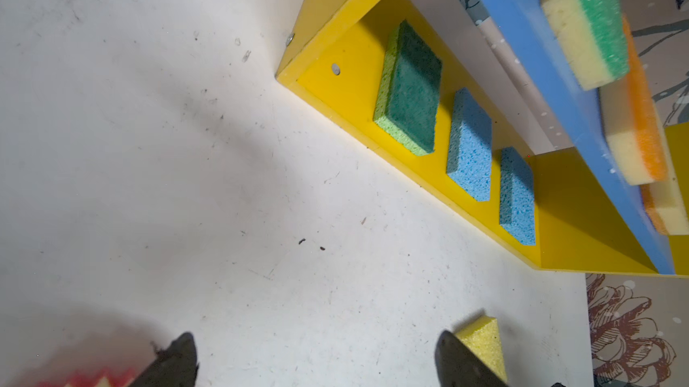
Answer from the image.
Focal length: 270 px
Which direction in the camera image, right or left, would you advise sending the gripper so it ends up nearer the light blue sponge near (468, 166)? Right.
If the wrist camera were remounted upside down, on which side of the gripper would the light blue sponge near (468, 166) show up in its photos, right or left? Left.
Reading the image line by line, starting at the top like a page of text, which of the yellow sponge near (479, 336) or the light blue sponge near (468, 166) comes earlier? The light blue sponge.
